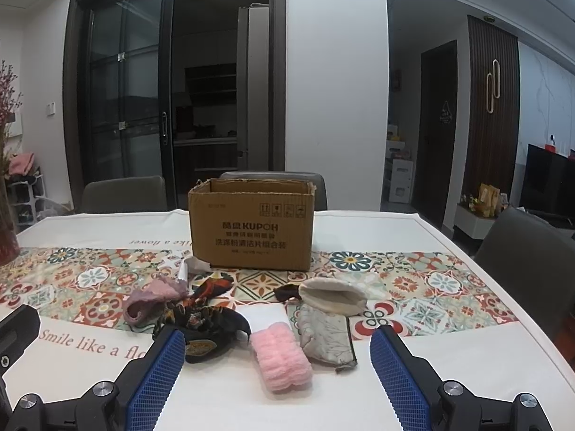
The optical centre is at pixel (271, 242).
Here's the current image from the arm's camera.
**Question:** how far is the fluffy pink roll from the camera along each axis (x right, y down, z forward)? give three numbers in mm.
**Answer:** (5, 120, 311)

